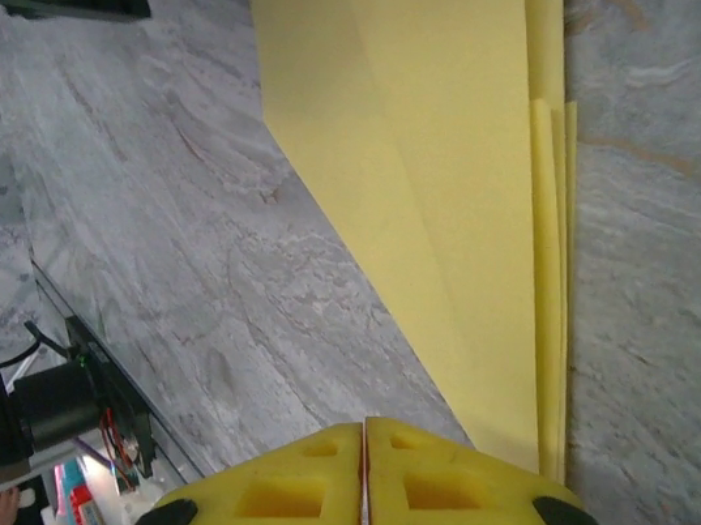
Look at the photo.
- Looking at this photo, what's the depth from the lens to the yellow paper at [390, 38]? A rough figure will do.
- around 11 cm
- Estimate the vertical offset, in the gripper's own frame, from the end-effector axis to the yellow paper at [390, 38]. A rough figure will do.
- 7 cm up
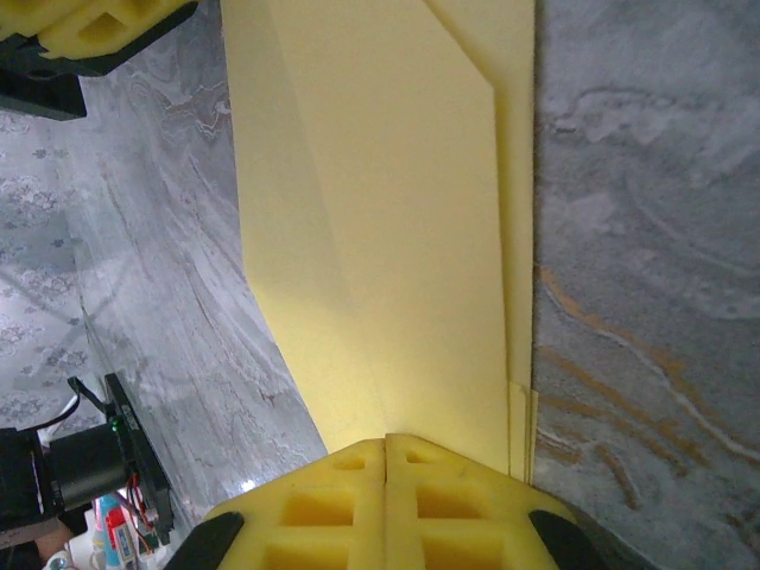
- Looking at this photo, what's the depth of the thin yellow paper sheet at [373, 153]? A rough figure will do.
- around 8 cm
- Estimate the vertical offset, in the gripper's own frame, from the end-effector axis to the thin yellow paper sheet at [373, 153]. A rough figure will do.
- 6 cm up
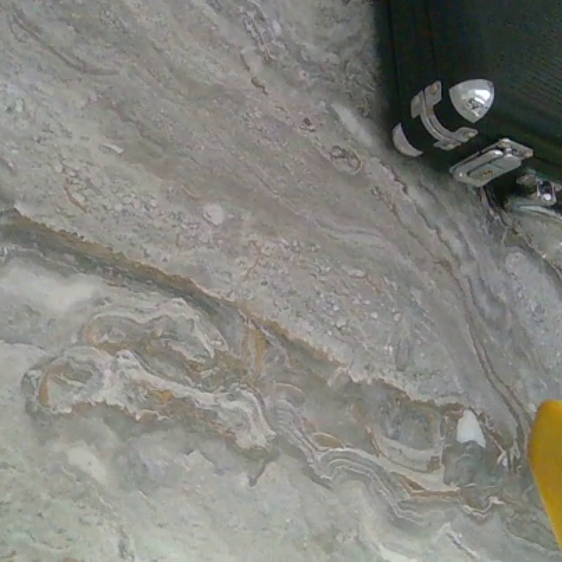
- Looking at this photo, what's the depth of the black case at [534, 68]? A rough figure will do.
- around 30 cm
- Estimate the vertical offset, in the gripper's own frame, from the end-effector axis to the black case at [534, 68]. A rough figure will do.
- 2 cm up
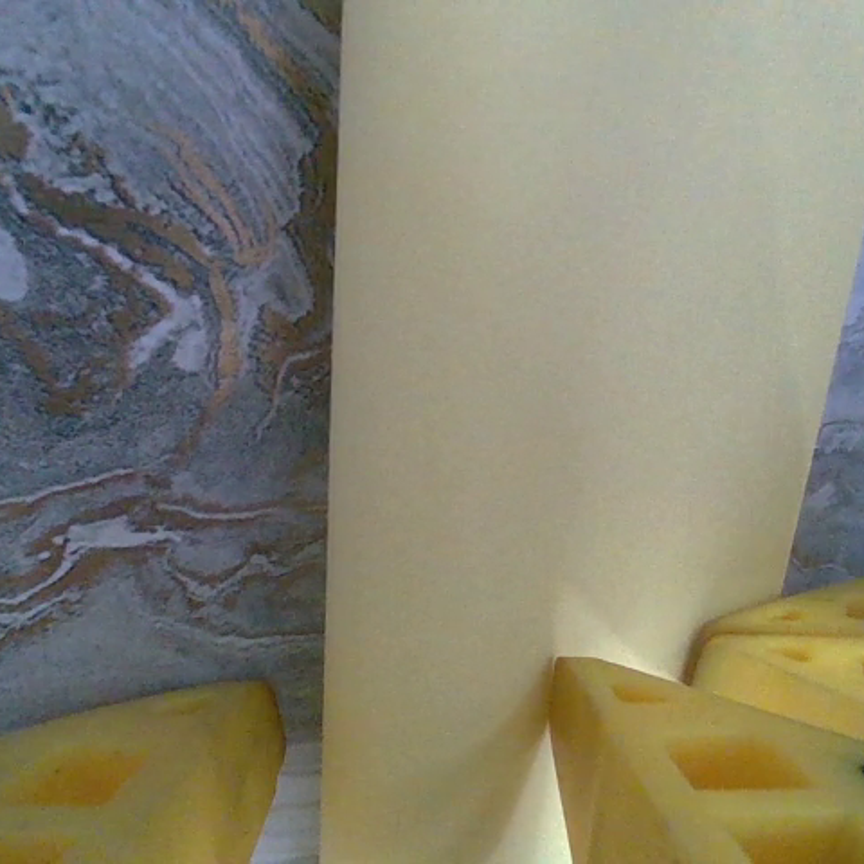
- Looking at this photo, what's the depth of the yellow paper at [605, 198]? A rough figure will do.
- around 8 cm
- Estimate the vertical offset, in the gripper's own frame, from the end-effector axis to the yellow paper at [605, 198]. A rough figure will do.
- 6 cm up
